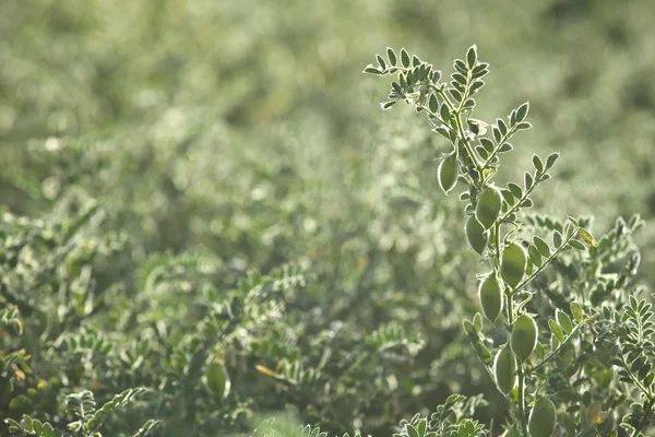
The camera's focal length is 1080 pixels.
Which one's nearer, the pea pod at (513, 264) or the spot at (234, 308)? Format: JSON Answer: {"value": "pea pod at (513, 264)"}
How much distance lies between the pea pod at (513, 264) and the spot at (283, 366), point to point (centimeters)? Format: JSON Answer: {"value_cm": 20.7}
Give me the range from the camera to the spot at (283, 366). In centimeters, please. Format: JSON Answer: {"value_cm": 73.4}
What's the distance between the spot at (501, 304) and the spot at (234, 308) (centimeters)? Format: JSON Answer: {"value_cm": 19.4}
